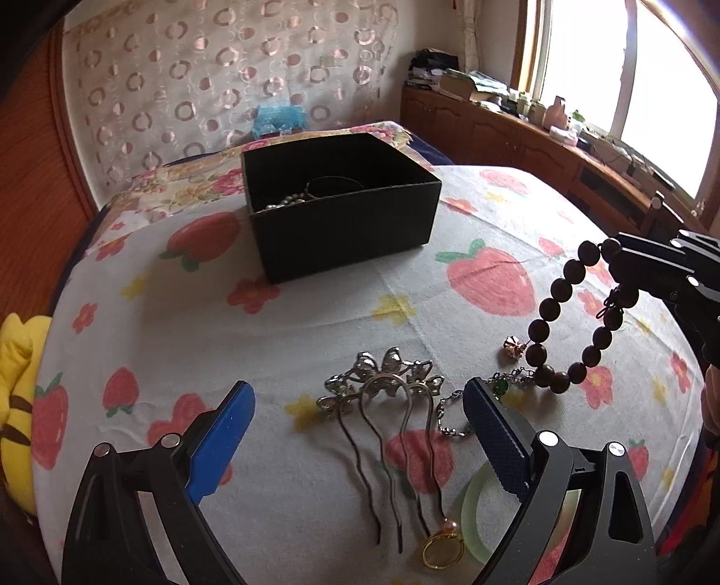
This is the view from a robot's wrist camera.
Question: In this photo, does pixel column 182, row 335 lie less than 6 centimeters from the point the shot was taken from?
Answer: nope

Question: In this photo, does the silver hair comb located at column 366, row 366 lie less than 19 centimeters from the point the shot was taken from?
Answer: yep

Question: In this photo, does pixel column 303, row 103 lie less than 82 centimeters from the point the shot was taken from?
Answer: nope

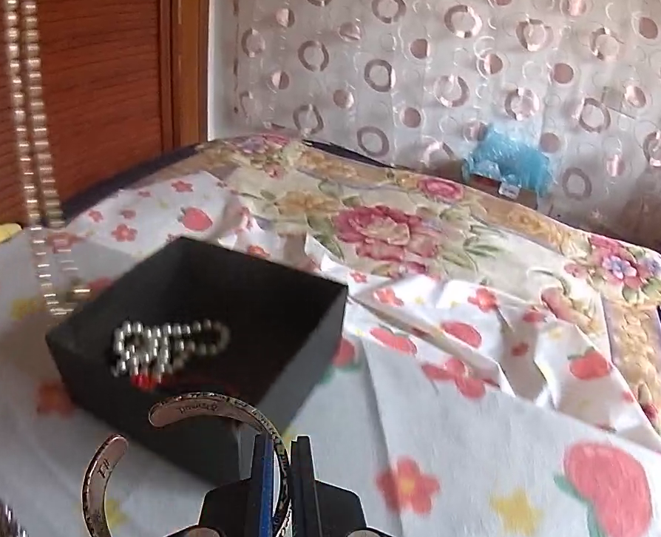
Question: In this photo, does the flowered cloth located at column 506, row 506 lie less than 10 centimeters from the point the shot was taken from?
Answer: nope

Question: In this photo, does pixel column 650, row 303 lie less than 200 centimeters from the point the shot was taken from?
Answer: yep

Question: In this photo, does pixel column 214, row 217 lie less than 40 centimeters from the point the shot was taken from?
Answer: nope

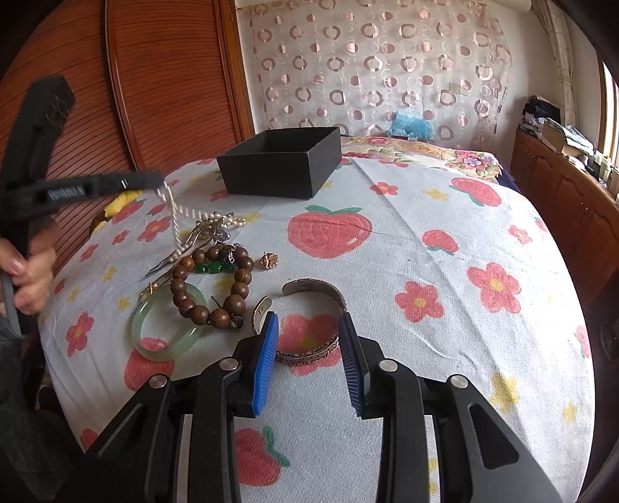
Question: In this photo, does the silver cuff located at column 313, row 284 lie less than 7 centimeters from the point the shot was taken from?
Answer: nope

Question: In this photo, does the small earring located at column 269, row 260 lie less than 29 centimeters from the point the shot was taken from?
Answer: yep

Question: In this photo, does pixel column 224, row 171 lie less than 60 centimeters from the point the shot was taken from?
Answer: yep

